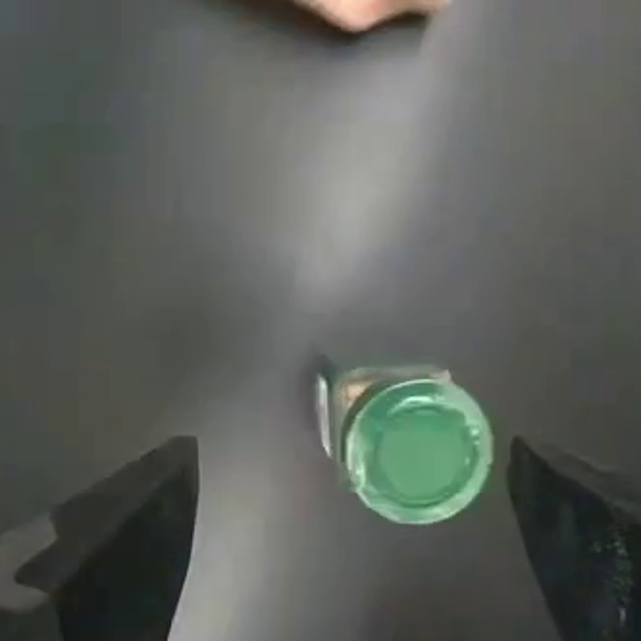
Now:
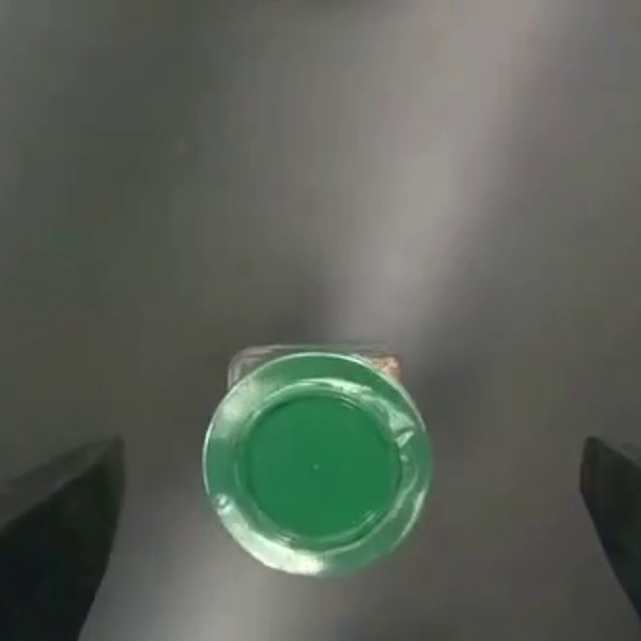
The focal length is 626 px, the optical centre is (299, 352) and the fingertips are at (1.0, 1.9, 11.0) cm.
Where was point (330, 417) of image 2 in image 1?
[429, 424]
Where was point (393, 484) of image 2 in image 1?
[466, 467]
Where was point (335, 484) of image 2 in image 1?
[432, 468]
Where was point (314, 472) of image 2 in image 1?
[419, 461]
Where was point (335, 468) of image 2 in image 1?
[432, 458]
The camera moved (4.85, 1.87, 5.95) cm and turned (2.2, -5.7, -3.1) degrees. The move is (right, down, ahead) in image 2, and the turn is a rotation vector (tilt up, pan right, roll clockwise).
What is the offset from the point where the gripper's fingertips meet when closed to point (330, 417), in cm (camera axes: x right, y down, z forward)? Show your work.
Match in image 1: (429, 424)
Lens distortion: small
With the camera's turn undone = (429, 424) rotated by (-2.2, 5.7, 3.1) degrees = (492, 460)
Shift in x = 492 - 330 = 162 px
Pixels from centre = 492 - 299 = 193 px
Depth = (focal length * move right - pixels from centre * move ahead) / shift = (626 * 4.85 - 193 * 5.95) / 162 = (3036.1 - 1148.35) / 162 = 1887.75 / 162 = 11.7 cm
Right of the camera = (x - centre x) * depth / focal length = (330 - 299) * 11.7 / 626 = 0.6 cm
Down from the camera = (y - centre y) * depth / focal length = (417 - 352) * 11.7 / 626 = 1.2 cm
From the fingertips = (right, down, depth) - fingertips = (0.6, 1.2, 11.7) - (1.0, 1.9, 11.0) = (-0.4, -0.7, 0.7) cm
Would closing now pinch that exact spot? maybe
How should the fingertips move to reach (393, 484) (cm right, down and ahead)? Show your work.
Match in image 1: (466, 467)
Lens distortion: small
With the camera's turn undone = (466, 467) rotated by (-2.2, 5.7, 3.1) degrees = (529, 507)
Shift in x = 529 - 393 = 136 px
Pixels from centre = 529 - 299 = 230 px
Depth = (focal length * move right - pixels from centre * move ahead) / shift = (626 * 4.85 - 230 * 5.95) / 136 = (3036.1 - 1368.5) / 136 = 1667.6 / 136 = 12.3 cm
Right of the camera = (x - centre x) * depth / focal length = (393 - 299) * 12.3 / 626 = 1.8 cm
Down from the camera = (y - centre y) * depth / focal length = (484 - 352) * 12.3 / 626 = 2.6 cm
From the fingertips = (right, down, depth) - fingertips = (1.8, 2.6, 12.3) - (1.0, 1.9, 11.0) = (0.8, 0.7, 1.3) cm
Would closing now pinch that exact spot? maybe
